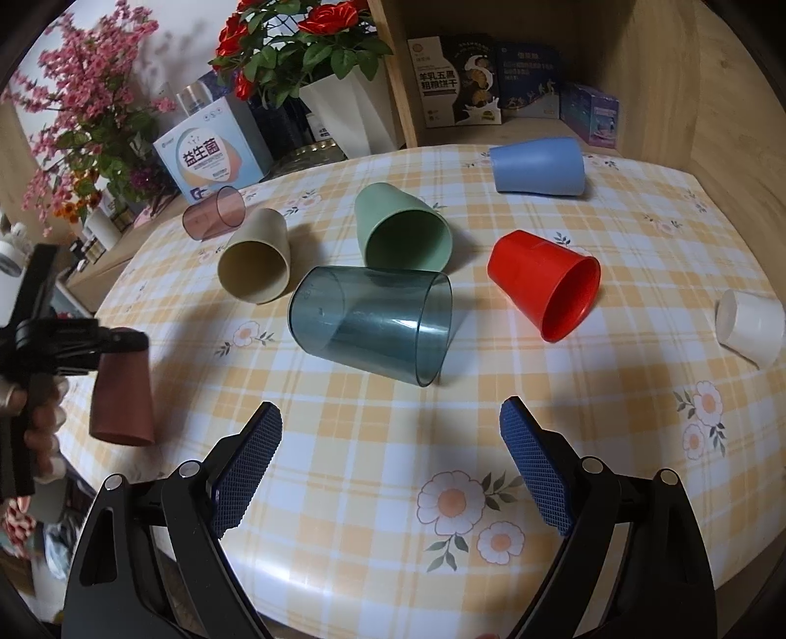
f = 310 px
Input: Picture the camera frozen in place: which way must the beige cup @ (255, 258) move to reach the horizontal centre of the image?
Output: Right.
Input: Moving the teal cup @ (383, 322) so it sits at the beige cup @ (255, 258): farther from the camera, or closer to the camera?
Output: Farther.
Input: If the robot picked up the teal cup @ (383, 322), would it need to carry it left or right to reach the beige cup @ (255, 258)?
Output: Left.
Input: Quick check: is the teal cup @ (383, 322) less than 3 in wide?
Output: Yes.
